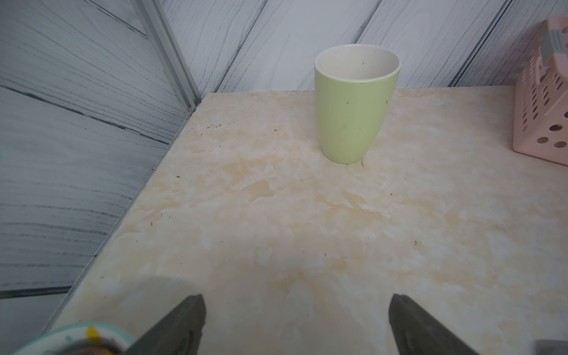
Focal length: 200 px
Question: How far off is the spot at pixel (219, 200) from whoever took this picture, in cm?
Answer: 22.5 centimeters.

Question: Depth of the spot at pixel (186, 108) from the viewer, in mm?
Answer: 383 millimeters.

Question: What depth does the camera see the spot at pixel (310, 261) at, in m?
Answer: 0.178 meters.

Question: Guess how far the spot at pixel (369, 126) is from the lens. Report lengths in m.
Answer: 0.193 meters.

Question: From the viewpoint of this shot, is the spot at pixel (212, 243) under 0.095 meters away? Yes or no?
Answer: No.

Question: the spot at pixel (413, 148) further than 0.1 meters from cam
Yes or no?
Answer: Yes.

